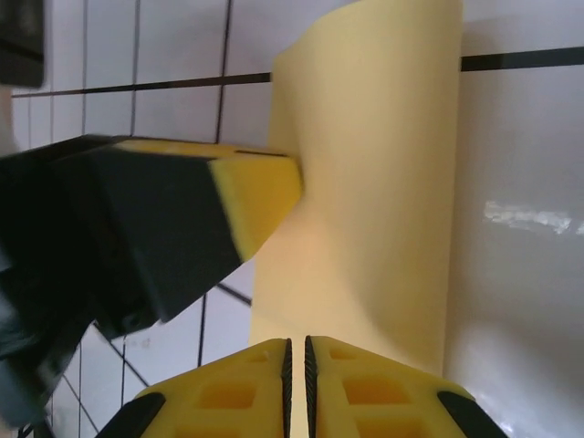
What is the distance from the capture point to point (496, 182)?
0.095 m

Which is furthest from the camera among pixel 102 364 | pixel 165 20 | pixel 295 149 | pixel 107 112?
pixel 102 364

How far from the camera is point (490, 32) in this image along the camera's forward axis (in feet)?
0.309

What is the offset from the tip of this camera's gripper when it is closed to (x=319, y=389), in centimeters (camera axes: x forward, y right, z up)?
(-2.8, 0.3, 0.4)

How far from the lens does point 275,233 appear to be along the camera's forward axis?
15.4 cm

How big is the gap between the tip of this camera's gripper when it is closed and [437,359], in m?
0.045

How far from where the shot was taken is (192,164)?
105mm

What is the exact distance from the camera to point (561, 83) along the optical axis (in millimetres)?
85

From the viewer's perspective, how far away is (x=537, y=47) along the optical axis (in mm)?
87

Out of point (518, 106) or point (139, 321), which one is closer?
point (518, 106)

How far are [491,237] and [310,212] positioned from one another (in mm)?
64

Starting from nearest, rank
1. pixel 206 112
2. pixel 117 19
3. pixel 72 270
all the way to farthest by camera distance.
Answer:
pixel 72 270 → pixel 206 112 → pixel 117 19

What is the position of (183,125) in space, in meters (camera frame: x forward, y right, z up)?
(0.199, -0.060, 0.054)

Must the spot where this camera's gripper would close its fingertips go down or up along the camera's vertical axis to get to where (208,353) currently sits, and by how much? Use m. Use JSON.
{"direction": "down", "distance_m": 0.036}

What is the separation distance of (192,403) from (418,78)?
0.340 ft

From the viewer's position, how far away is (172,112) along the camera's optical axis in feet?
0.678

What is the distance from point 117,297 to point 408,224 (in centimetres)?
9.7

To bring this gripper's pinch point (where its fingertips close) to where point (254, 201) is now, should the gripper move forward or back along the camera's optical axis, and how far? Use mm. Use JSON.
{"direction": "forward", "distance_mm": 25}

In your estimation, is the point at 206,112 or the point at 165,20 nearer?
the point at 206,112

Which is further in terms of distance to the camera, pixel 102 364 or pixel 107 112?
pixel 102 364

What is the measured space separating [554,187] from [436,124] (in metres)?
0.035

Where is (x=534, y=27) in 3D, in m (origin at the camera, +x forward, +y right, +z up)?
(0.088, 0.060, 0.048)

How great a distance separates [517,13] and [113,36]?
0.263 m

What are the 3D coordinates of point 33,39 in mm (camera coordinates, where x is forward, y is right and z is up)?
(119, -86, 61)

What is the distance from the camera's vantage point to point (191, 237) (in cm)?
11.1

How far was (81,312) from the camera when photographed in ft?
0.378

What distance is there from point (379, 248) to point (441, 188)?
28 millimetres
